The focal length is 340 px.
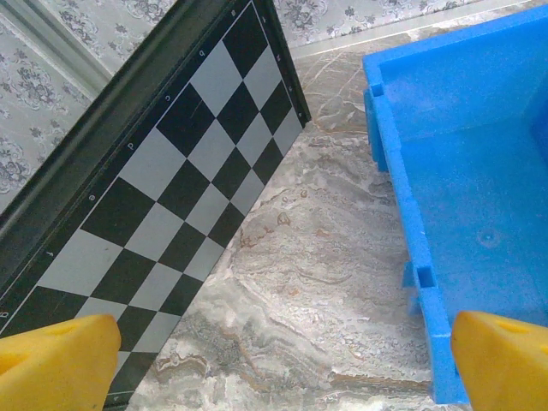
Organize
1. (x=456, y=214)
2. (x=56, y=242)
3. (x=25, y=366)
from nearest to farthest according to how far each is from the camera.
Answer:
(x=25, y=366) < (x=56, y=242) < (x=456, y=214)

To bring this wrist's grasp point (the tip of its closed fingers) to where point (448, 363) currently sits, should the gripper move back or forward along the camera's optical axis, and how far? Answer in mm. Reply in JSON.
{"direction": "forward", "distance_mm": 87}

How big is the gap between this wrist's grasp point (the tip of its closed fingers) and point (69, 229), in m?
0.17

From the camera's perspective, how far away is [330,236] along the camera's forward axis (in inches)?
12.76

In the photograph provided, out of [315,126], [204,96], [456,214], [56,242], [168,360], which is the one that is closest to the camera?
[56,242]

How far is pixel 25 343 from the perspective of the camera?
73mm

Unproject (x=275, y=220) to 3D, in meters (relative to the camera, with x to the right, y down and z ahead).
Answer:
(-0.003, 0.015, 0.349)

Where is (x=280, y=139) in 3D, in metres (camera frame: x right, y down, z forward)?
(0.002, -0.070, 0.356)

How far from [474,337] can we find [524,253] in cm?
23.8

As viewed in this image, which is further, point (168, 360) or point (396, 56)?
point (168, 360)

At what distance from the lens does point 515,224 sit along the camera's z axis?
278mm

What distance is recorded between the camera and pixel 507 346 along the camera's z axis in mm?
71

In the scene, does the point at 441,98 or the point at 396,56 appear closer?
the point at 396,56

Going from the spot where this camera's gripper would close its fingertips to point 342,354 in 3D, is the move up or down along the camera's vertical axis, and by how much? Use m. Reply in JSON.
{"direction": "down", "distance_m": 0.089}

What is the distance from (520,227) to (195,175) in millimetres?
271

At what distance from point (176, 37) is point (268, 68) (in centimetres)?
8.9

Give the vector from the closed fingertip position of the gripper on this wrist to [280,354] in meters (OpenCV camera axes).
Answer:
(0.001, 0.096, 0.201)

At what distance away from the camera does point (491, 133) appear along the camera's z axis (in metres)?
0.31

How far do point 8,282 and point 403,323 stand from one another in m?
0.27

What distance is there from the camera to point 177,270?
29.9cm

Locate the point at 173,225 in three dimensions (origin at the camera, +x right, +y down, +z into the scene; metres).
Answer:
(-0.085, 0.016, 0.273)

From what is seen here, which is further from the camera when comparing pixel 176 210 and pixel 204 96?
pixel 176 210

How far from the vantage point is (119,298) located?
10.02 inches

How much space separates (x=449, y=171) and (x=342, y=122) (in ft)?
0.41

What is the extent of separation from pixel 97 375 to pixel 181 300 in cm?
24.8

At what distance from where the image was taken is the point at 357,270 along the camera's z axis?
30.4cm

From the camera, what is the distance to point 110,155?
7.94 inches
